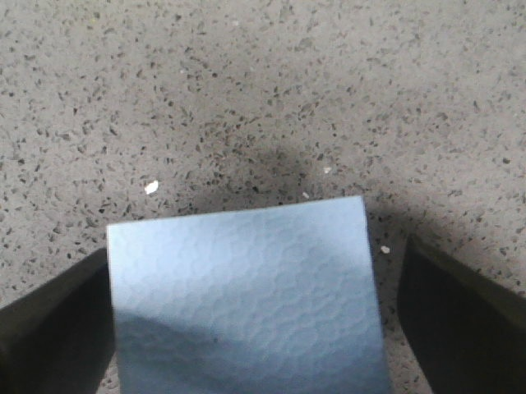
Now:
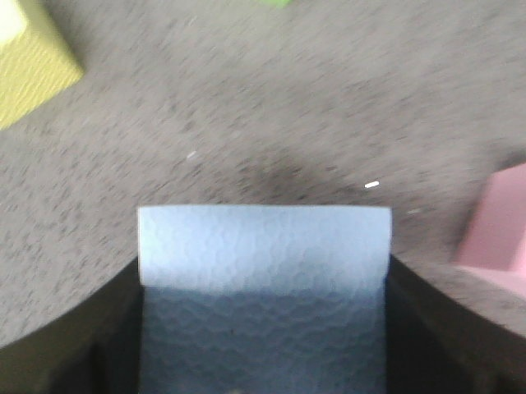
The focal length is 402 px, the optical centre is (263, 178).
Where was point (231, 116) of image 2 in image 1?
[375, 44]
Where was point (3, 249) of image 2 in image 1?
out of view
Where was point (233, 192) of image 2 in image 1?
[353, 158]
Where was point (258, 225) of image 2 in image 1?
moved
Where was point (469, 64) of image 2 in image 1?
out of view
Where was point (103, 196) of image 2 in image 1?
[157, 113]
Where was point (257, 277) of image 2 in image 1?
moved
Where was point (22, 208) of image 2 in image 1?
[23, 97]
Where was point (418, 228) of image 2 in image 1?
out of view
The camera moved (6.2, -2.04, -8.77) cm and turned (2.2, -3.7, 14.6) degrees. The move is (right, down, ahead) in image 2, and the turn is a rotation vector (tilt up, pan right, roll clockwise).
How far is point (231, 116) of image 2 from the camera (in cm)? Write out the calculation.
Same point in image 1: (375, 44)
Lens distortion: small
Without the rotation = (375, 44) rotated by (-2.2, 3.7, -14.6) degrees = (366, 31)
Shift in x = 366 - 231 = 135 px
Pixels from centre = 366 - 263 = 103 px
Depth = (focal length · move right - pixels from centre · move ahead) / shift = (402 · 6.2 - 103 · (-8.77)) / 135 = (2492.4 - (-903.31)) / 135 = 3395.71 / 135 = 25.2 cm
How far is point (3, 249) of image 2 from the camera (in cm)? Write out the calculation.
Same point in image 1: out of view, so can't triangulate
Estimated depth ≈ 24.4 cm
